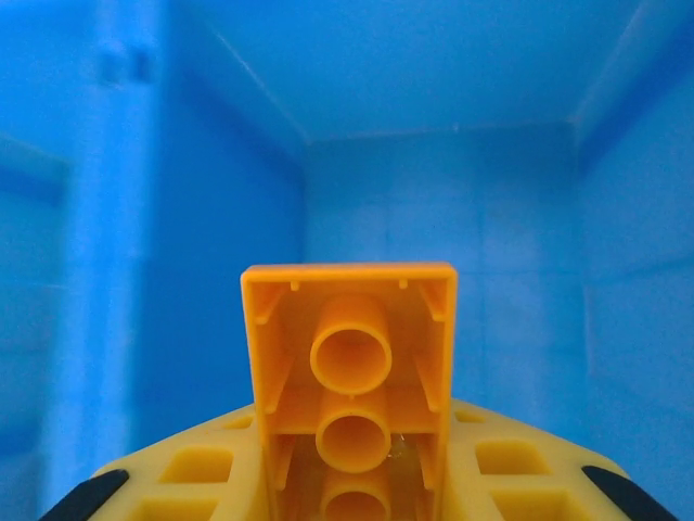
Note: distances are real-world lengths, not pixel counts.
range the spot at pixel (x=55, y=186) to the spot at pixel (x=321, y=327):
24.9 cm.
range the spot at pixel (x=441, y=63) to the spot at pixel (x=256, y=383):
13.2 cm.
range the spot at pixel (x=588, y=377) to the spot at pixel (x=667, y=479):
5.6 cm.
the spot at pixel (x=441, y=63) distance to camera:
15.0 cm.
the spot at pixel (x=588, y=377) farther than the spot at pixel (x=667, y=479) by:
5.3 cm.
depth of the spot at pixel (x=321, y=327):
6.2 cm.
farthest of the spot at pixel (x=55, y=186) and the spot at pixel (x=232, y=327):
The spot at pixel (x=55, y=186).
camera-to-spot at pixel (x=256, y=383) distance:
6.4 cm.
